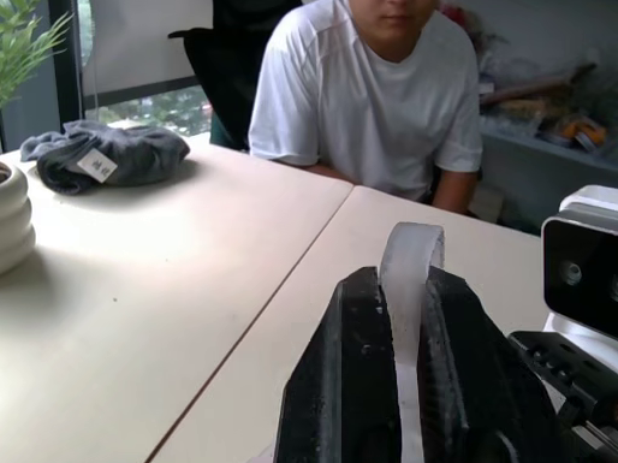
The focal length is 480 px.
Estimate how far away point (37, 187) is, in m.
0.496
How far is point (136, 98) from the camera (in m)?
1.097
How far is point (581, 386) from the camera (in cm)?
13.8
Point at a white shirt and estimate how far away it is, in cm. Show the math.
Pixel: (346, 110)
Opposite edges: (262, 68), (477, 117)
Apparent size = √((477 − 262)² + (117 − 68)²) = 221 px
Physical size ≈ 45.4 cm
Depth = focal length × physical size ÷ apparent size = 480 × 45.4 ÷ 221 = 98.6 cm
